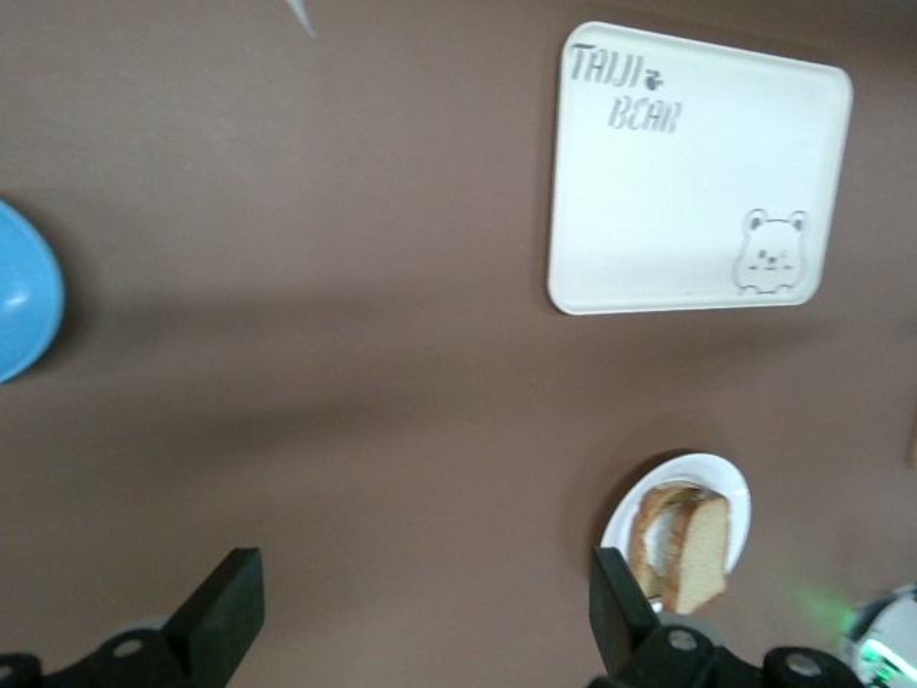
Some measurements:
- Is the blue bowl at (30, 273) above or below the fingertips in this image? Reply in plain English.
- In the image, the blue bowl at (30, 273) is above the fingertips.
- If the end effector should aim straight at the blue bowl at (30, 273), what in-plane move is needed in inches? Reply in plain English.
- 11.0 in to the left and 3.8 in up, then it's aligned.
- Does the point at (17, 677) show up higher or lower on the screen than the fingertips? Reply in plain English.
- In the picture, the point at (17, 677) appears lower than the fingertips.
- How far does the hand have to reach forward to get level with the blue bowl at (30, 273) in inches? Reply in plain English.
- The blue bowl at (30, 273) is 8.3 in ahead.
